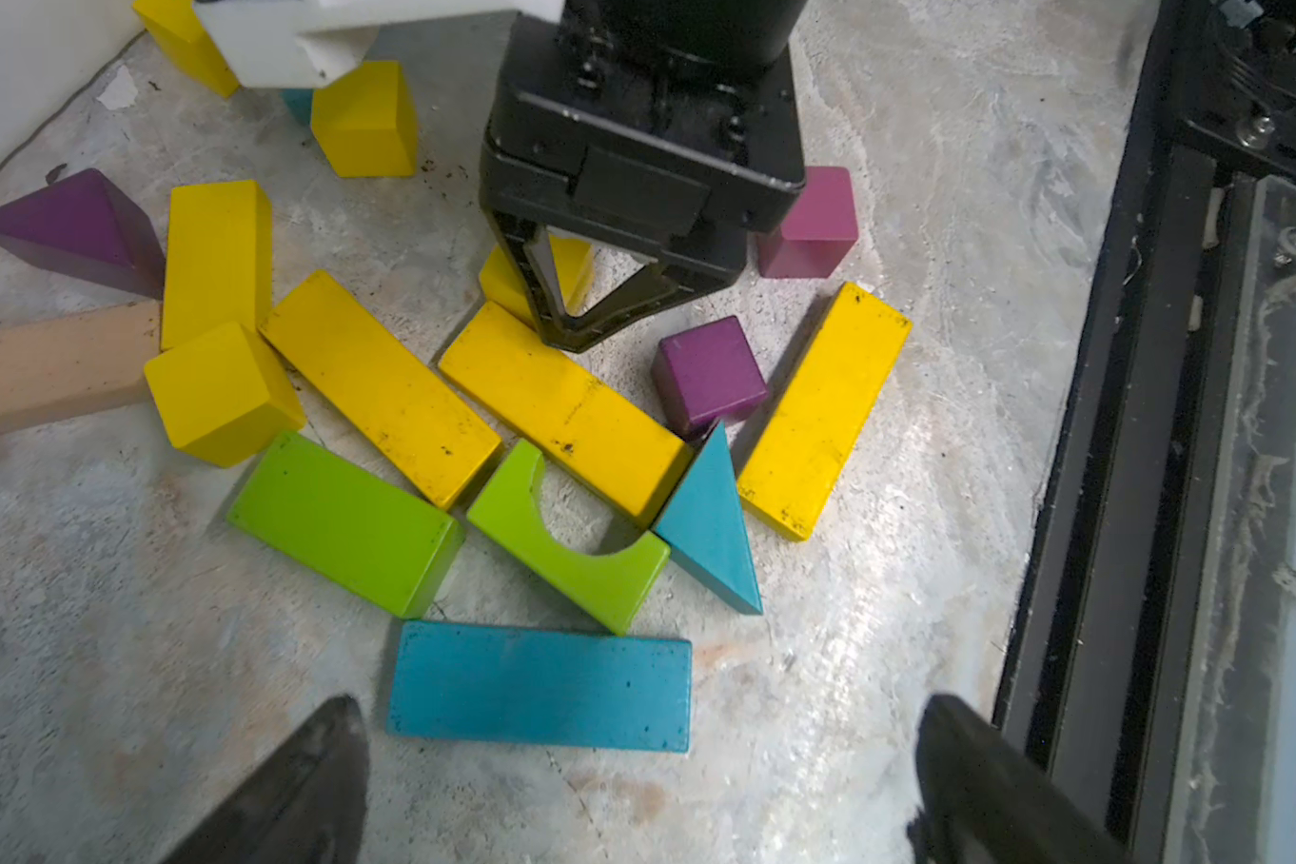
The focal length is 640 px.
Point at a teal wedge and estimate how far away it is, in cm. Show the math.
Position in the image: (712, 531)
Endpoints: (658, 536), (744, 518)
Span in the image = sqrt((744 - 658)^2 + (536 - 518)^2) = 88 px
True span ≈ 2.7 cm
Depth = focal length * true span / span in the image = 640 * 2.7 / 88 = 19.6 cm
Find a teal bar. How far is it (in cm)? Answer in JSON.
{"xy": [540, 683], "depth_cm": 19.4}
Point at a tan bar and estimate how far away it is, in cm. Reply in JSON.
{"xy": [3, 374], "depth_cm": 20.9}
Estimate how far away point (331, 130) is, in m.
0.232
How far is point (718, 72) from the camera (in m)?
0.138
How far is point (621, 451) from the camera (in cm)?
21.5
